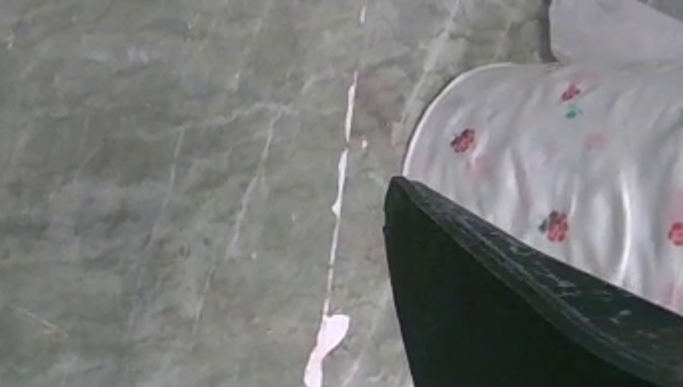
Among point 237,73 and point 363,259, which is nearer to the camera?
point 237,73

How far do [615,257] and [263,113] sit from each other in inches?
4.31

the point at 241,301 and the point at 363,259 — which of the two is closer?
the point at 241,301

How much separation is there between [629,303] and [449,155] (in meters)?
0.20

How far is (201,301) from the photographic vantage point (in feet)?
0.89

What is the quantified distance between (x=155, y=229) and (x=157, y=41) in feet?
0.19

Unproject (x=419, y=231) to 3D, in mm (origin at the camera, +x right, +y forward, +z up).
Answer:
(11, 136, -5)

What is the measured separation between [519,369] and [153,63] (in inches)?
6.94

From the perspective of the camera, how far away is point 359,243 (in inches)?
12.33

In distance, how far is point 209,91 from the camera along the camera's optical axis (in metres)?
0.27

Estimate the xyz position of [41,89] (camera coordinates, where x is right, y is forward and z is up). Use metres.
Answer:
(-0.083, 0.229, 0.028)

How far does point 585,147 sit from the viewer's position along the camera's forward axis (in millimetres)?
271

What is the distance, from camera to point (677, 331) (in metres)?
0.09

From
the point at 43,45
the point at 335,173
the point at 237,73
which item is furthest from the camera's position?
the point at 335,173

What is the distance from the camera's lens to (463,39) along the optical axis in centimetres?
34.1

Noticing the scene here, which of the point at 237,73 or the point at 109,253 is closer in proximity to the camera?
the point at 109,253

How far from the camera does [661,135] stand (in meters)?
0.26

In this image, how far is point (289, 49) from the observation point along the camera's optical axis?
28.5 cm

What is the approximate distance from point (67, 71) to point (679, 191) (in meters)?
0.17

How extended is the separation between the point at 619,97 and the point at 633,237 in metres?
0.05

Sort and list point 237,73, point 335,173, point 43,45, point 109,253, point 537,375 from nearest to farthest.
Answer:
point 537,375
point 43,45
point 109,253
point 237,73
point 335,173

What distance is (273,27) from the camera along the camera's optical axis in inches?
11.01

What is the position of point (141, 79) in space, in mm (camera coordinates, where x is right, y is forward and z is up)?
(-59, 250, 34)
